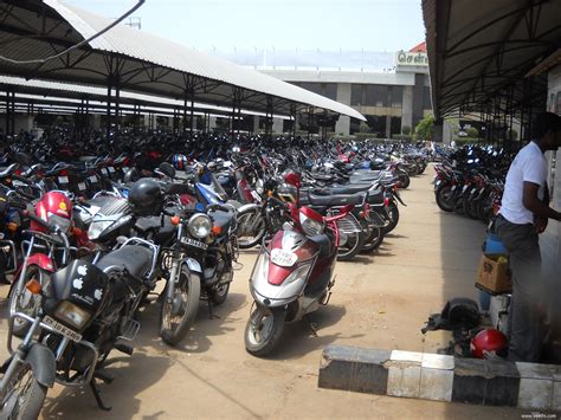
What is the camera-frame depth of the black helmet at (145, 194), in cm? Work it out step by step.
Edge pixels: (145, 177), (145, 216)
Actual size across the view ≈ 28.0 cm
Size in pixels = 216 − 177 = 39 px
Focal length ≈ 630 px
Depth = focal length × actual size / size in pixels = 630 × 28.0 / 39 = 452.3 cm
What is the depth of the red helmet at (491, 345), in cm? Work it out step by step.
Edge pixels: (470, 343), (507, 343)
Actual size across the view ≈ 23.3 cm
Size in pixels = 507 − 470 = 37 px
Depth = focal length × actual size / size in pixels = 630 × 23.3 / 37 = 396.7 cm
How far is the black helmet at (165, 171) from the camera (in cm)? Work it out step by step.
Edge pixels: (156, 168), (175, 177)
Actual size across the view ≈ 25.6 cm
Size in pixels = √((175 − 156)² + (177 − 168)²) = 21 px
Depth = focal length × actual size / size in pixels = 630 × 25.6 / 21 = 768.0 cm
